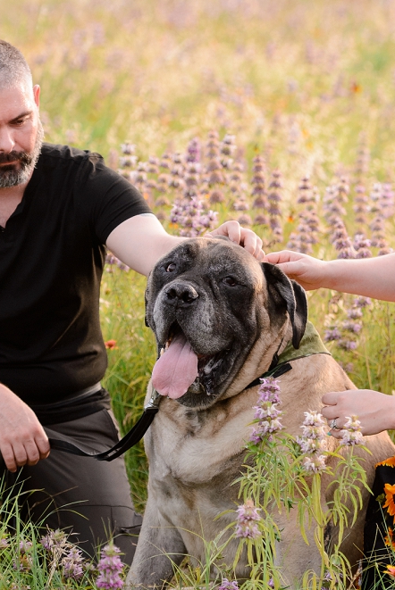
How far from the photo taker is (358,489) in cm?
287

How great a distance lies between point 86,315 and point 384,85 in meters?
5.04

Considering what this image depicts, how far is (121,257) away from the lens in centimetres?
361

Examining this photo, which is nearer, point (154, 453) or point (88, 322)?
point (154, 453)

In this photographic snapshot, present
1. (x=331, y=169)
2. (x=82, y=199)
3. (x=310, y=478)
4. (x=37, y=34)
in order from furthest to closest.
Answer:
(x=37, y=34) > (x=331, y=169) > (x=82, y=199) > (x=310, y=478)

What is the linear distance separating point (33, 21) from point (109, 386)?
6.53 meters

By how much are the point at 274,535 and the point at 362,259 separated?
4.72 feet

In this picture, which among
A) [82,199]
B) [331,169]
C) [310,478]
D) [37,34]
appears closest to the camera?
[310,478]

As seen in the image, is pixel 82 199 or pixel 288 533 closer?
pixel 288 533

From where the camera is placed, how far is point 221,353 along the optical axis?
2.85m

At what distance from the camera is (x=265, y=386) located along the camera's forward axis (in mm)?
2453

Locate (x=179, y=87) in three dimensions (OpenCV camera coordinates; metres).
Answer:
(-0.14, -1.56, 7.50)

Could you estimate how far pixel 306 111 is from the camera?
7.29 meters

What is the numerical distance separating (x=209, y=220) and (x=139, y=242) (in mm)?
500

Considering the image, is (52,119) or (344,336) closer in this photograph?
(344,336)

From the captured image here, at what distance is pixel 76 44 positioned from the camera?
8.77m

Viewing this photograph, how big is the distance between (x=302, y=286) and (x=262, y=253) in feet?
0.69

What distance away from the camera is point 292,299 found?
9.65 ft

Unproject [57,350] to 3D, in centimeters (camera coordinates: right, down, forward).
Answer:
(-52, 20, 382)

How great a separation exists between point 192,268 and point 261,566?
0.80 meters

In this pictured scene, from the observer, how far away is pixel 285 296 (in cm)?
295

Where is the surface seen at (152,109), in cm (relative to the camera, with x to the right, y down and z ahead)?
(-31, -126, 681)

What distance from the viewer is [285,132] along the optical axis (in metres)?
5.99
